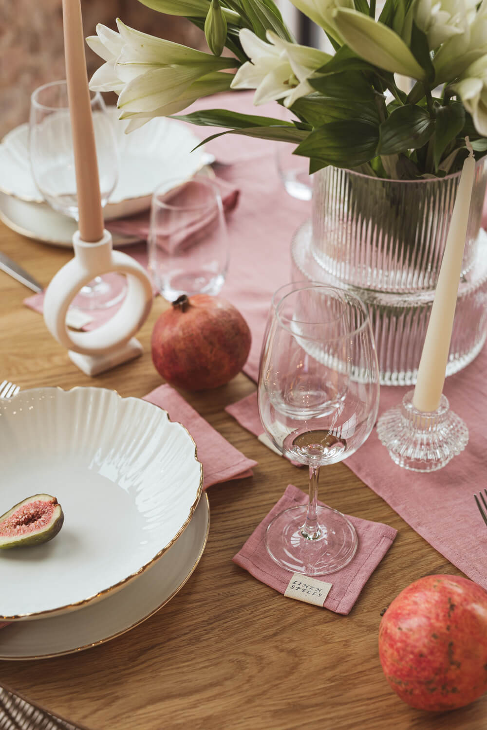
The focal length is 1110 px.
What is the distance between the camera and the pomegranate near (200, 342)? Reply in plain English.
About 36.0 inches from the camera.
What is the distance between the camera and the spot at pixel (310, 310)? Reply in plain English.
About 31.7 inches from the camera.
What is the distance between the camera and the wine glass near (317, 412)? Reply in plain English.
About 30.4 inches from the camera.
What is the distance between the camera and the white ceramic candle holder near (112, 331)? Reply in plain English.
About 38.4 inches from the camera.
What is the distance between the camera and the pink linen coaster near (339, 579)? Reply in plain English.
About 30.3 inches from the camera.
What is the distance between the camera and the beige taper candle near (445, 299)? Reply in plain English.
About 31.6 inches from the camera.
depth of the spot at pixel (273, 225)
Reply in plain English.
The camera is 47.5 inches from the spot at pixel (273, 225).
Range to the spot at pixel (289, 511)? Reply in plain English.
Estimated at 32.4 inches.
